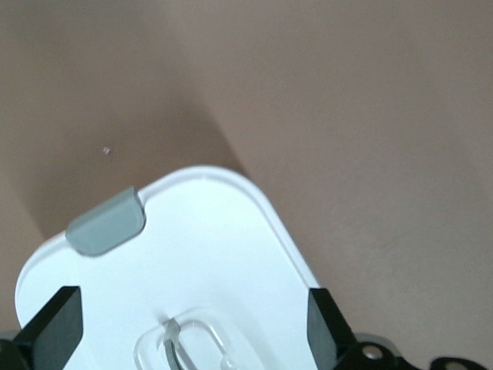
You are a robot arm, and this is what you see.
Prompt: As the wrist camera sees it, which direction, left or right, brings the gripper toward contact with the clip at (105, 222)?
Response: left

Prompt: Suppose the clip at (105, 222) stays put and the lid at (197, 238) is blown toward it. Would the lid at (197, 238) drift to the right in the photo?
Response: no

